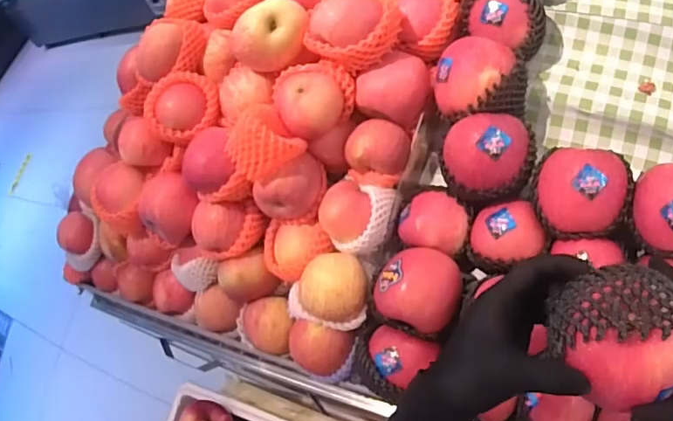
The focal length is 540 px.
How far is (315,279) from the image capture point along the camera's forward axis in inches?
24.31

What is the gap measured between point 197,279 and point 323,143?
0.260 m

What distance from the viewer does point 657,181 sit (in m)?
0.474

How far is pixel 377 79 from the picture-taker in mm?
620

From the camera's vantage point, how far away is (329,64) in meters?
0.624

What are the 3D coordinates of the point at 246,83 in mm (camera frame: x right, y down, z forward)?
(-122, -161, 670)

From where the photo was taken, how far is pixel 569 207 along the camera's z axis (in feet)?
1.674

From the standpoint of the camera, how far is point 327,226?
25.18 inches

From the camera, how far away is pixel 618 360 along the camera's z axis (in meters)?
0.291

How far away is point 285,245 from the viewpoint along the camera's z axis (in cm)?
68.7

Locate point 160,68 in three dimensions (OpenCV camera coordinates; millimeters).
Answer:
(-252, -201, 701)

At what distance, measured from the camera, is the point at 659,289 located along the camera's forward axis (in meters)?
0.311

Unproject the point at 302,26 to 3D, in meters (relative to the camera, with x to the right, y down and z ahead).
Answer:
(-0.055, -0.218, 0.624)
